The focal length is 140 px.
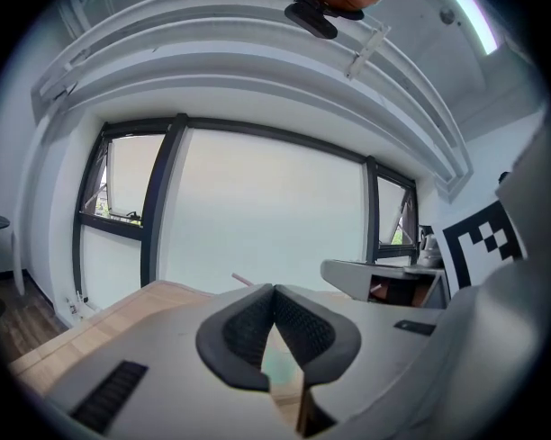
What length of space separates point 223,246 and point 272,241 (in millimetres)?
314

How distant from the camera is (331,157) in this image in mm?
1052

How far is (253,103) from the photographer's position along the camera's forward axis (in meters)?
0.663

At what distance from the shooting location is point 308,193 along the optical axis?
971 millimetres

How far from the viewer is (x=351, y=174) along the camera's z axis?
3.569 ft

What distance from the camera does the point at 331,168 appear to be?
1041mm

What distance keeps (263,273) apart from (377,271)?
2.747 ft

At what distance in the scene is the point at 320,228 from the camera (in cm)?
97.4

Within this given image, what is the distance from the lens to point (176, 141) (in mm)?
720

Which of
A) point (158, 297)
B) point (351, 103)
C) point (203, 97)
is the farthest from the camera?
point (351, 103)

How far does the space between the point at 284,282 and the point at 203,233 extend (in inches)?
24.80

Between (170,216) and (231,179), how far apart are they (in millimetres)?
479

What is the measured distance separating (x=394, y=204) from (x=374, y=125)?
1.037 metres

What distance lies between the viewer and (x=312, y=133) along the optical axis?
91.4 cm

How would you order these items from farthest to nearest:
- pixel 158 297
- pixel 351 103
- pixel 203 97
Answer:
pixel 351 103 > pixel 203 97 > pixel 158 297

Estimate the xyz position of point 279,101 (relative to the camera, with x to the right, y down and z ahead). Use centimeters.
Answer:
(2.9, -70.2, 64.3)

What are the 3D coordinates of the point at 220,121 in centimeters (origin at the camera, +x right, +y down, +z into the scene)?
(-39.7, -71.0, 80.4)

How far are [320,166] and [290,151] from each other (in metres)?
0.267

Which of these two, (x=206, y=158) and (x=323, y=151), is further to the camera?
(x=323, y=151)

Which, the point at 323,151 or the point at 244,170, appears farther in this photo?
the point at 323,151

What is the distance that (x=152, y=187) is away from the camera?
25.39 inches

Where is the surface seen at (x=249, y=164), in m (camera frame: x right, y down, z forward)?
(-0.178, -0.389, 0.890)

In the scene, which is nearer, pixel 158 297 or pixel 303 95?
pixel 158 297
